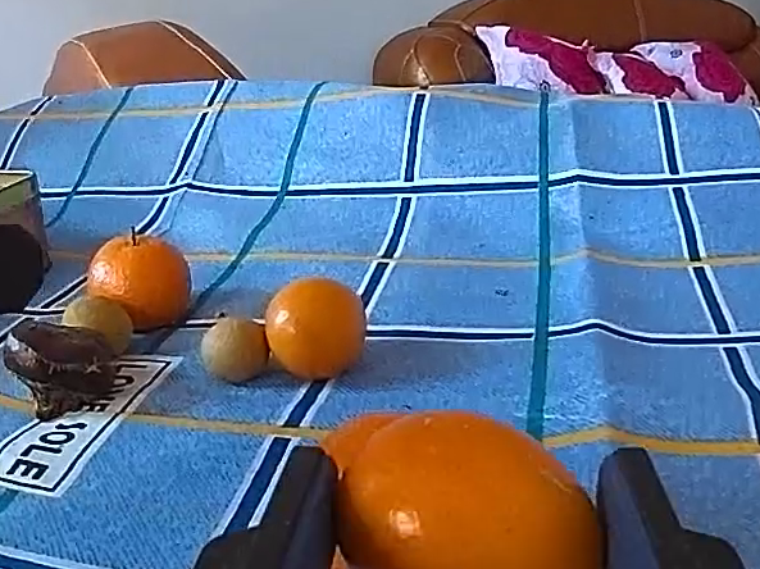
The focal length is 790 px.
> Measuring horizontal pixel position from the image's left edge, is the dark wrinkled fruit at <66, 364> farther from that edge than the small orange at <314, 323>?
No.
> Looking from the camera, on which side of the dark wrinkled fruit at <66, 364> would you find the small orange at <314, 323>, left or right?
Right.
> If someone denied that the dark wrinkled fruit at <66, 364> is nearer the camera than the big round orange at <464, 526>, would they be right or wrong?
Right.
